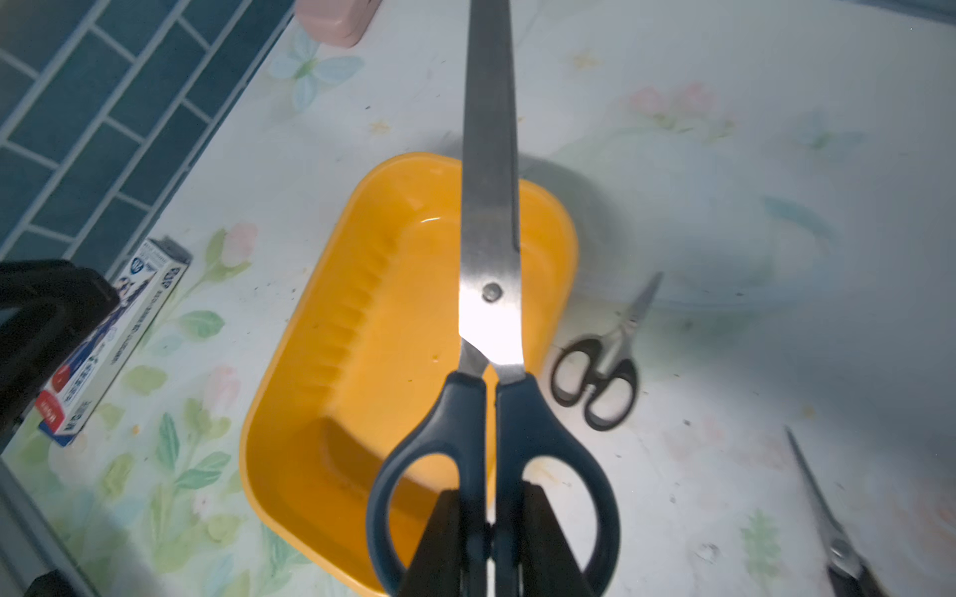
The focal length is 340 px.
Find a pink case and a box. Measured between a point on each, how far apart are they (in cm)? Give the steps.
Pink case: at (333, 21), depth ≈ 34.5 cm
Box: at (161, 264), depth ≈ 32.1 cm
Gap in the image plane ≈ 28.3 cm
Depth gap = 34.5 − 32.1 = 2.4 cm
Distance = √(gap in the image plane² + depth gap²) = √(28.3² + 2.4²) = 28.4 cm
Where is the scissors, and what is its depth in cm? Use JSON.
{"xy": [605, 349], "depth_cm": 24.9}
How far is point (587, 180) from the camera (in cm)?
28.2
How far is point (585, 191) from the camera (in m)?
0.280
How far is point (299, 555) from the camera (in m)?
0.258
